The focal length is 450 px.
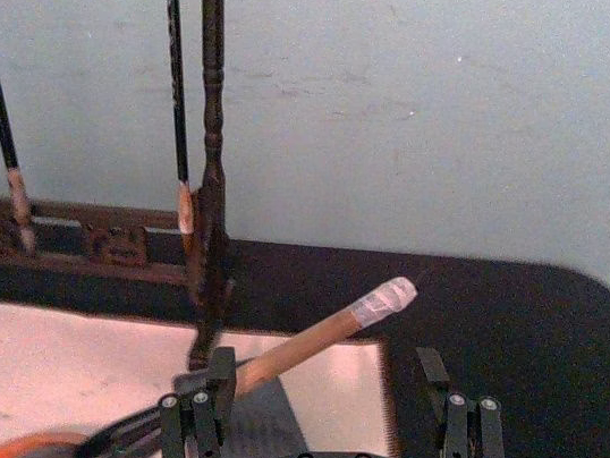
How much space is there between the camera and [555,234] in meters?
0.48

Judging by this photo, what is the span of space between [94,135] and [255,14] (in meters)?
0.21

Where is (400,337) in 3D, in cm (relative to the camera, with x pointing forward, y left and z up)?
(37.5, -8.0, -9.1)

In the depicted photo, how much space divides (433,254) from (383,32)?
0.797 ft

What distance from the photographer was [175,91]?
0.872 feet

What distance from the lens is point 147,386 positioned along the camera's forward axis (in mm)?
317

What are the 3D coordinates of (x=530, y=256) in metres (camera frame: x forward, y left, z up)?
(0.497, -0.252, -0.031)

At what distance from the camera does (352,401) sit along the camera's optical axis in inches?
12.22

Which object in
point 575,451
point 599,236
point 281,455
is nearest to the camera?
point 281,455

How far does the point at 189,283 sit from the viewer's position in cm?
32.4

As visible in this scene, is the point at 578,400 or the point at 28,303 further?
the point at 28,303

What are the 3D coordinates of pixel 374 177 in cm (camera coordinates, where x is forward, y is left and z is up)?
(46.6, -7.3, 5.4)

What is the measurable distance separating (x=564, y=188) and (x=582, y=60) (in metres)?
0.13

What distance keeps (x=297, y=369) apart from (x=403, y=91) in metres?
0.27

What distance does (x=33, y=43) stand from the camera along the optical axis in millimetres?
429

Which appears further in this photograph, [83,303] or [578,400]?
[83,303]

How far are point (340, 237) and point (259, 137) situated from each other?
0.466ft

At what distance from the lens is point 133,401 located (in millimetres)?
304

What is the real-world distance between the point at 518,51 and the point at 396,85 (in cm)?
11.2

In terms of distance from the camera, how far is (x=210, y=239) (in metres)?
0.31

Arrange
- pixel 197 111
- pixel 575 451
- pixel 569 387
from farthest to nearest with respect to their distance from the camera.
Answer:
1. pixel 197 111
2. pixel 569 387
3. pixel 575 451

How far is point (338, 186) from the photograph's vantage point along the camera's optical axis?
47.4 cm

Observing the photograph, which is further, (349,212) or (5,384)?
(349,212)
